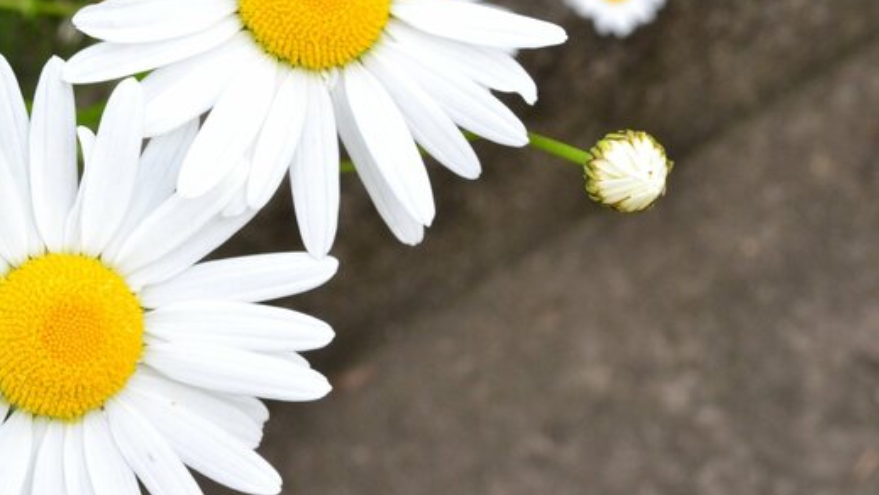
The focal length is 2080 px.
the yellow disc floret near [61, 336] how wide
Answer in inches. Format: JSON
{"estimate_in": 0.9}
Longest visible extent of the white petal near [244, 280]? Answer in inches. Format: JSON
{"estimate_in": 1.1}
